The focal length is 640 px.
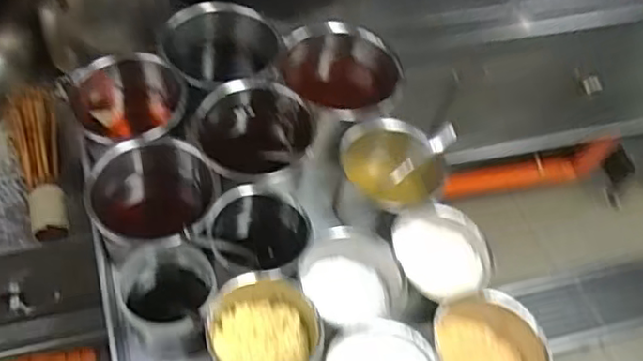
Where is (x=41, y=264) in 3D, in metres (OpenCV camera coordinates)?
(-0.408, 0.124, 0.894)

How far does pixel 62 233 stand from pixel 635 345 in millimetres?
1530

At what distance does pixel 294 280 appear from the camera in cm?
72.3

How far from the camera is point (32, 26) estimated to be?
1005 millimetres

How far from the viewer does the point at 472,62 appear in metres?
1.299

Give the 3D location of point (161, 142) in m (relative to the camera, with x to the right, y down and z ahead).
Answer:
(-0.205, -0.049, 0.801)

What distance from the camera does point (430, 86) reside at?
1.349 metres

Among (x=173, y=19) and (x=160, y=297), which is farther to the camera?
(x=173, y=19)

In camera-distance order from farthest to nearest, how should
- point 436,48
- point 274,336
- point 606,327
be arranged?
point 606,327, point 436,48, point 274,336

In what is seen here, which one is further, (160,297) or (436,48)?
(436,48)

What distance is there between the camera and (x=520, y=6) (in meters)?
1.333

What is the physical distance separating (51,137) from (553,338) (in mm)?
1383

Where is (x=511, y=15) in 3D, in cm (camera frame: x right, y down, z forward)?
(36.9, -32.7, 131.0)

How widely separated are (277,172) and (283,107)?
0.120m

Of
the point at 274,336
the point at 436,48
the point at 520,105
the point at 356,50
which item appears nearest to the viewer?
the point at 274,336

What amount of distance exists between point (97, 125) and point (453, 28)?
73.1 centimetres

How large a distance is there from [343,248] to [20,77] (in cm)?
64.7

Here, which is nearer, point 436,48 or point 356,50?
point 356,50

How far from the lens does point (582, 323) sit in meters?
1.782

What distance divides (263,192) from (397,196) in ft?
0.568

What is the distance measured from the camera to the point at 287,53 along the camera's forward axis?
3.058 ft

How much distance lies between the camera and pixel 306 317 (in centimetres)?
72.6

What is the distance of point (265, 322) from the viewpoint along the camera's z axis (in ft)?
2.413
